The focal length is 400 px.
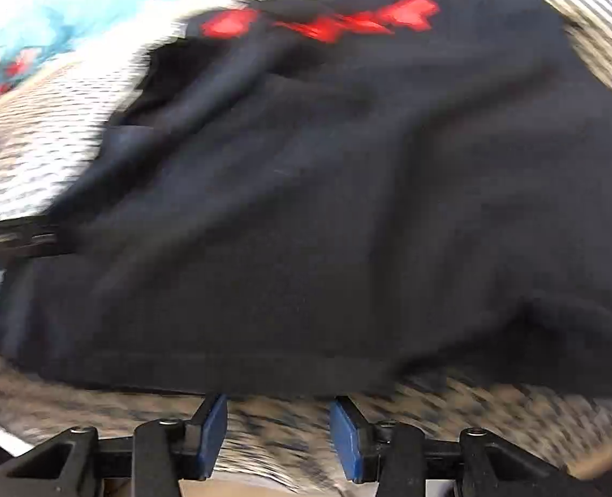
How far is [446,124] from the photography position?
0.214 m

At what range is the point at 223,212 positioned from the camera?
0.652ft

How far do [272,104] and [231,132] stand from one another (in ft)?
0.101

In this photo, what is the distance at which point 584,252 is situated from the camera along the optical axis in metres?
0.151

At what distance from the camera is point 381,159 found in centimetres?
19.9

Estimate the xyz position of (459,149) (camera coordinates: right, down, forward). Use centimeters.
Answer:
(8.2, -5.5, 20.1)

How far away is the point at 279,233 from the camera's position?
0.188 meters

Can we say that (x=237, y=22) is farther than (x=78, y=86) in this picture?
No

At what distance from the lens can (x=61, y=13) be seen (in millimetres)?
508

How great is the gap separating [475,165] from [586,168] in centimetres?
6.6

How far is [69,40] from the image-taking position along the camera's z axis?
0.540 metres

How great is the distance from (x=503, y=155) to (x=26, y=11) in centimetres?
77.4

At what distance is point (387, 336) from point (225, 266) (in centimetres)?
8.1

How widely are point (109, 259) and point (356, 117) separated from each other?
6.49 inches

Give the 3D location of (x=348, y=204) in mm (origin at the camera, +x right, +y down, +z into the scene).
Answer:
(20, -21, 188)

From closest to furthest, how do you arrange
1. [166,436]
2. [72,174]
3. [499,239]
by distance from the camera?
[166,436], [499,239], [72,174]

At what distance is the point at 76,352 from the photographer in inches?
7.48

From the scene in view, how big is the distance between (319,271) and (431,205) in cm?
6.2

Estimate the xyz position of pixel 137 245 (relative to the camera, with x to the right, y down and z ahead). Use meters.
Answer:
(-0.090, -0.003, 0.204)

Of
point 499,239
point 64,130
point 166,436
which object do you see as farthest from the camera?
point 64,130

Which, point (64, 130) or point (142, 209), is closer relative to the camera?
point (142, 209)

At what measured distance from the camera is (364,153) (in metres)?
0.203
